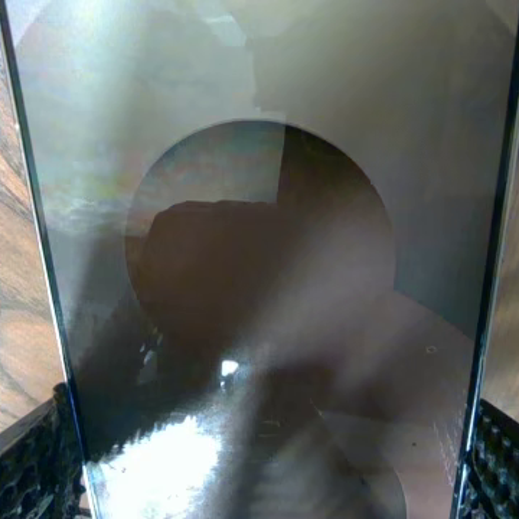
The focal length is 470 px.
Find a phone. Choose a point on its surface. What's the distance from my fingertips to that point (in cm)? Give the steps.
Where the fingertips would meet: pixel (277, 425), depth ≈ 9.5 cm
Phone: pixel (270, 139), depth ≈ 7.5 cm
Ahead = object depth − fingertip depth = 7.5 − 9.5 = -2.0 cm
Right of the fingertips ≈ -0.1 cm
Down from the fingertips ≈ -5.3 cm
Straight-line distance = √(ahead² + right² + down²) = √((-2.0)² + (-0.1)² + (-5.3)²) = 5.7 cm
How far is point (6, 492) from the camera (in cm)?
6.7
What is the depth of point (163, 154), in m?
0.076
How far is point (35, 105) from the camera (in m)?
0.074
